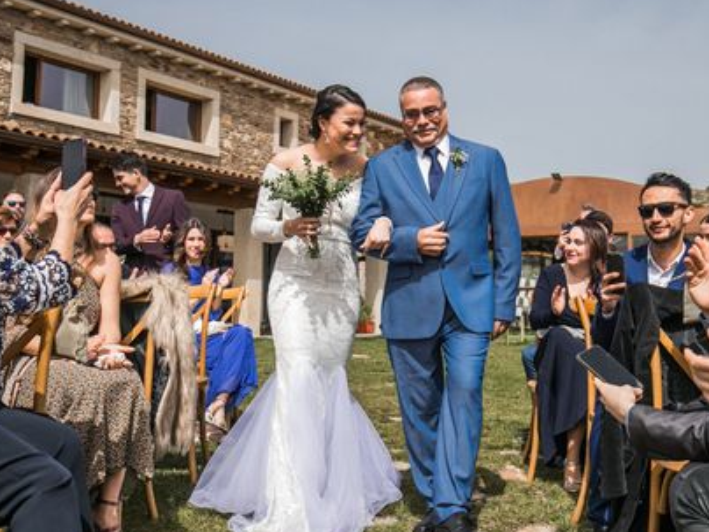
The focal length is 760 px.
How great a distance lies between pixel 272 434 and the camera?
394 centimetres

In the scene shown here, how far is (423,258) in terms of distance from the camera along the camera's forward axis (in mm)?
3817

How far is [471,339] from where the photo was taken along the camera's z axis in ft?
12.3

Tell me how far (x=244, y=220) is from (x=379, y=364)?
7.77 m

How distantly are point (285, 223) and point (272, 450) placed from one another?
3.78ft

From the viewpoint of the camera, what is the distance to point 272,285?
4.19 meters

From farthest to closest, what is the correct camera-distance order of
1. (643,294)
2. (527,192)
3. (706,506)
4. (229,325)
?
(527,192)
(229,325)
(643,294)
(706,506)

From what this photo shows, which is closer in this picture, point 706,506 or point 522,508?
point 706,506

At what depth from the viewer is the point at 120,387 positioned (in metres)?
3.67

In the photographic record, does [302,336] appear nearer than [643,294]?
No

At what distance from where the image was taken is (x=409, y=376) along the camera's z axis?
3.90 m

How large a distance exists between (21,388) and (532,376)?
3542 mm

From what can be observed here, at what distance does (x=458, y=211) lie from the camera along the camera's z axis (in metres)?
3.85

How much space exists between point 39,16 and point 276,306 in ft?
42.7

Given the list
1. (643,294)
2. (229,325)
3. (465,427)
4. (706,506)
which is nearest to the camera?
(706,506)

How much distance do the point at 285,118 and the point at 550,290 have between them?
15.7 m

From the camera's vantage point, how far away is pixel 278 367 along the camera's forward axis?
4093 mm

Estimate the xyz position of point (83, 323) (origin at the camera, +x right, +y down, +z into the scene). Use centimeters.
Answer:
(-133, 28, 386)

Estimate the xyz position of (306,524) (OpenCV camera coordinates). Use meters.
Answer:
(-0.22, 1.20, 3.60)

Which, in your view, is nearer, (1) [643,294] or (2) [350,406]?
(1) [643,294]

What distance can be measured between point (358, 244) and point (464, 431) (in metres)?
1.10

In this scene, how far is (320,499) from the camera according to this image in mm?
3754

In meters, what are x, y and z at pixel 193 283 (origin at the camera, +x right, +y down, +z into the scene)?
(-1.40, 0.15, 6.77)
